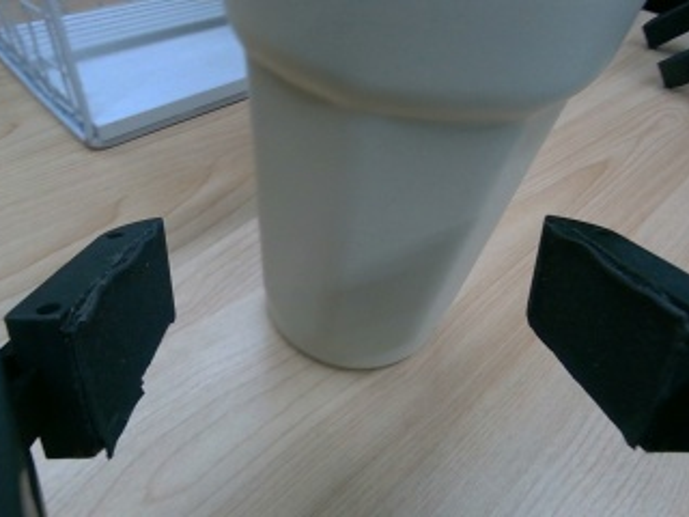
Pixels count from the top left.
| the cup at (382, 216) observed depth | 11.3 cm. |
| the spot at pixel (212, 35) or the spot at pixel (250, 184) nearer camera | The spot at pixel (250, 184). |
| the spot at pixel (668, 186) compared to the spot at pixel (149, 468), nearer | The spot at pixel (149, 468). |
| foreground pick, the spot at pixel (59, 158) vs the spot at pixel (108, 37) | The spot at pixel (59, 158). |
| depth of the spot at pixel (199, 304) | 18.6 cm. |
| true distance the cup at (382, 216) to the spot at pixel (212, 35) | 27.9 cm. |
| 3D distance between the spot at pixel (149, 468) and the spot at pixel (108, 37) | 28.9 cm. |
